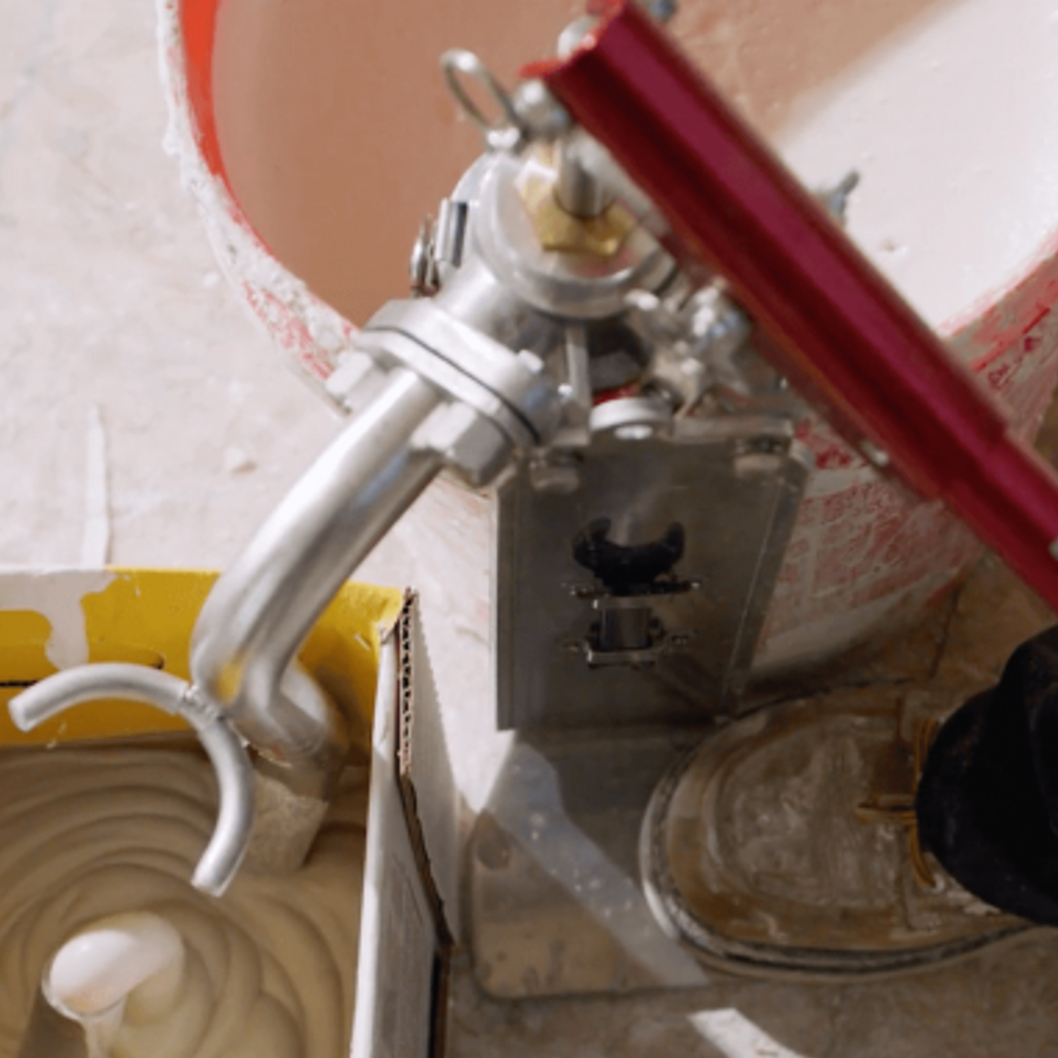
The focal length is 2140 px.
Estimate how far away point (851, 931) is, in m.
0.855
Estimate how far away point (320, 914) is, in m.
0.787
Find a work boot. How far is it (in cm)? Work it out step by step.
Position in the image: (812, 845)
Edge pixels: (651, 815), (1028, 926)
Span in the image = sqrt((1028 - 651)**2 + (926 - 815)**2) = 393 px
Actual span ~ 15.9 cm
Distance = focal length * actual span / span in the image = 2140 * 15.9 / 393 = 86.6 cm
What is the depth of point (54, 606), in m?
0.712
